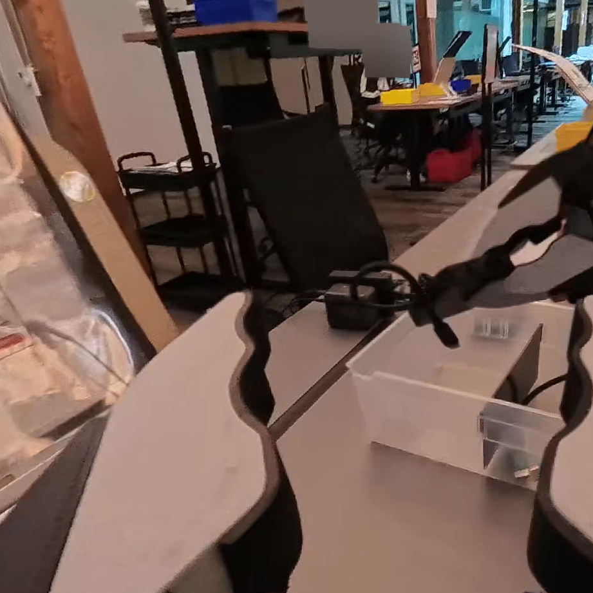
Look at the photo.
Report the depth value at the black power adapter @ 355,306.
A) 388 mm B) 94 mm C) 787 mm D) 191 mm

C

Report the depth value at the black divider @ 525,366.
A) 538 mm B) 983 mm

A

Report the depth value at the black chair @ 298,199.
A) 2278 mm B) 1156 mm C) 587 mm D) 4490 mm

B

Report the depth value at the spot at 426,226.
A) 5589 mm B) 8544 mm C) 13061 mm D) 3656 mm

D

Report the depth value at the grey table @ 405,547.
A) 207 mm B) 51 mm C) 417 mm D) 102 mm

C

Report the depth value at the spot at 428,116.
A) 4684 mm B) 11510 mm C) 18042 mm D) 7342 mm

A

